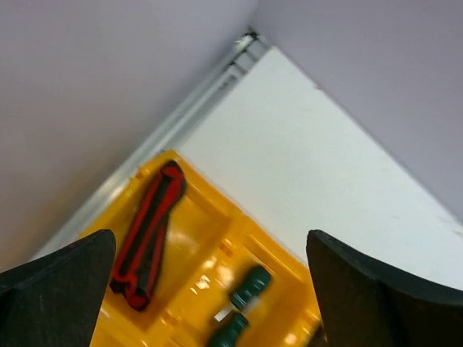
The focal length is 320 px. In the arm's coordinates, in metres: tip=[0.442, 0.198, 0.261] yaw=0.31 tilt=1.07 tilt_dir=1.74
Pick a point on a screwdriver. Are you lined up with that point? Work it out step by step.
Screwdriver: at (257, 280)
Where the gripper would land if it went straight down: (167, 248)
Gap right in the picture: about 0.105 m
Gap up in the picture: about -0.039 m
Picture right, in the arm's axes = (cos(yaw), sin(yaw)) = (cos(0.31), sin(0.31)) = (0.952, 0.305)
Picture up, in the arm's axes = (-sin(yaw), cos(yaw)) = (-0.305, 0.952)
Move = gap right * picture right + gap up * picture up = 0.105 * (0.952, 0.305) + (-0.039) * (-0.305, 0.952) = (0.112, -0.005) m
New position = tip + move = (0.442, 0.198) + (0.112, -0.005) = (0.554, 0.193) m
Distance to move = sqrt(0.112^2 + (-0.005)^2) = 0.112 m
Lined up (within 0.02 m)? 0.112 >= 0.02, so no
